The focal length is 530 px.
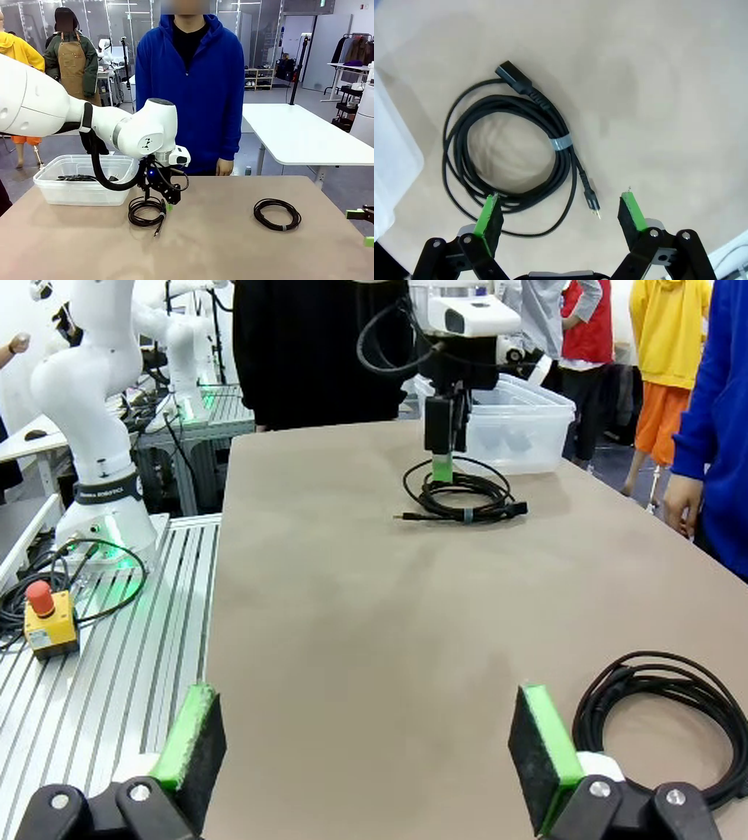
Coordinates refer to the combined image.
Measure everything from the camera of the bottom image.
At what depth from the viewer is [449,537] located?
634 mm

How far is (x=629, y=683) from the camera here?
0.374 meters

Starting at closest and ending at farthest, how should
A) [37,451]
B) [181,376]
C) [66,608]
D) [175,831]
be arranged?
[175,831] → [66,608] → [37,451] → [181,376]

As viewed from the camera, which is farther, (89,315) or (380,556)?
(89,315)

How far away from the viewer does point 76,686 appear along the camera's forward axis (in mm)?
604

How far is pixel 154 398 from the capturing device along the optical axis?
2.288 m

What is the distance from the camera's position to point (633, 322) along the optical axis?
2610 millimetres

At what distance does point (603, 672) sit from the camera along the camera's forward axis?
1.253 ft

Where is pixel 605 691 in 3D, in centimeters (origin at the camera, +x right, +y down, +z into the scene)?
(18.0, 10.0, 36.9)

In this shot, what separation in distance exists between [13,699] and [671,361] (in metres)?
3.114

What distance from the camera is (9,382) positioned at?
2.713m

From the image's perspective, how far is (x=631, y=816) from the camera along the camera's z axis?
9.4 centimetres

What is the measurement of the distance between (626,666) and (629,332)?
4091 mm

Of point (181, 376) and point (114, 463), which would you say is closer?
point (114, 463)

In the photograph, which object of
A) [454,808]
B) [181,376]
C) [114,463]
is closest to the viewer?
[454,808]

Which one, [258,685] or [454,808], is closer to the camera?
[454,808]

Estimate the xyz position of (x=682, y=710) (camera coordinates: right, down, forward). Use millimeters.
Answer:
(249, 119, 357)

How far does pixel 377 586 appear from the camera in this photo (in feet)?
1.758

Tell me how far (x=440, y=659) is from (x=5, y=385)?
356.5 cm

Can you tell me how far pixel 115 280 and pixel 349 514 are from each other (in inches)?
21.19

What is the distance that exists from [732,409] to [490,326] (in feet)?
1.497

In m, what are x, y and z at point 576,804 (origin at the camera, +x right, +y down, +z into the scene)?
(0.041, 0.049, 0.092)

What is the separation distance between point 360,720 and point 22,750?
1.447ft
